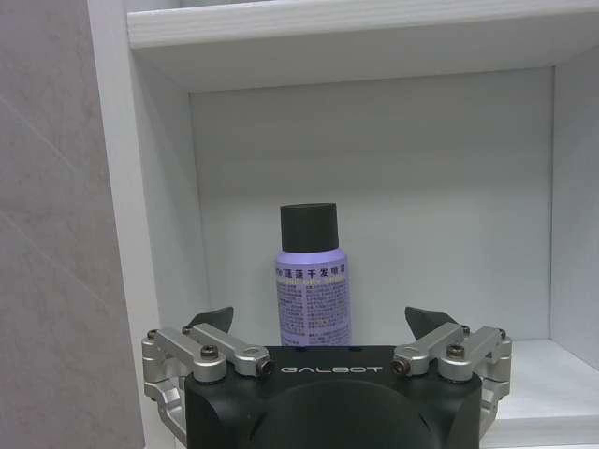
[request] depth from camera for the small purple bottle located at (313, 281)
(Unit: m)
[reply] I'd say 0.206 meters.
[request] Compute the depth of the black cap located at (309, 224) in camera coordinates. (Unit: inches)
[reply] About 8.2 inches from the camera.
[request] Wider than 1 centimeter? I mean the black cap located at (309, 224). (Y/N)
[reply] Y
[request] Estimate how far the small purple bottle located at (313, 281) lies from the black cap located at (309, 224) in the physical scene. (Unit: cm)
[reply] Straight line: 3.2 centimeters.
